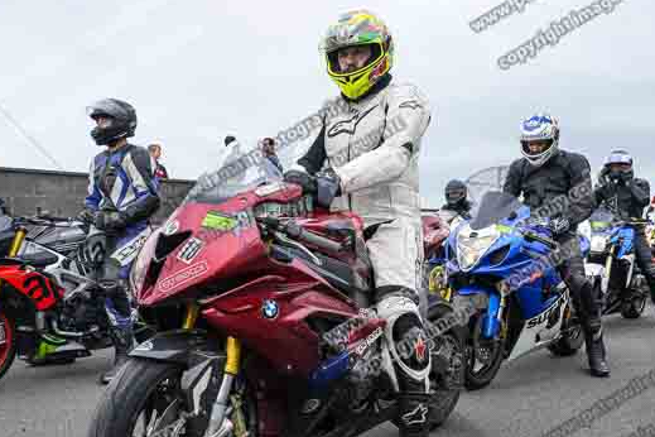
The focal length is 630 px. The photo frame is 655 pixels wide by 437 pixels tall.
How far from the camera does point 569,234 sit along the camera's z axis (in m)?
5.14

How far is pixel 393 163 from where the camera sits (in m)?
2.75

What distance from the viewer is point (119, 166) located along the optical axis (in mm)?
5190

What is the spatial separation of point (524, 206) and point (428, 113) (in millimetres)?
2166

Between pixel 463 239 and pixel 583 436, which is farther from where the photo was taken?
pixel 463 239

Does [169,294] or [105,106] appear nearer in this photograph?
[169,294]

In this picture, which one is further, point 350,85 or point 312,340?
point 350,85

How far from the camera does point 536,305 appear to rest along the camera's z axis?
4682 mm

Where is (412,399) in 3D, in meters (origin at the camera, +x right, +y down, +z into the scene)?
(0.39, 0.83, 2.86)

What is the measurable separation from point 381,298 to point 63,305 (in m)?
3.08

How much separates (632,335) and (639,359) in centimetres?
139

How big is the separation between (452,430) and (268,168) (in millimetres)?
2008

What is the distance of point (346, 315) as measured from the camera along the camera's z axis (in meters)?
2.61

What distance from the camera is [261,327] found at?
225 cm

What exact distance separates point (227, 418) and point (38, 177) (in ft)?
23.4

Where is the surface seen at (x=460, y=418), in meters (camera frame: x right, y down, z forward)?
(0.82, 1.24, 3.87)

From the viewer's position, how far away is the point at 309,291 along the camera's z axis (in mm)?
2444

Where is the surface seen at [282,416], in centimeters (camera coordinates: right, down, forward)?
(-18, 79, 250)

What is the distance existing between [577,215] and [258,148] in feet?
10.9

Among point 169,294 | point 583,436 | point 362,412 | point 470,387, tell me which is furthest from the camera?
point 470,387

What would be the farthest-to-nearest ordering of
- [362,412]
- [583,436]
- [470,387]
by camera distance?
1. [470,387]
2. [583,436]
3. [362,412]

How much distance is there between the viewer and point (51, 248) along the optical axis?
195 inches

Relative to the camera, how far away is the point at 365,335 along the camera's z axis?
2683 millimetres
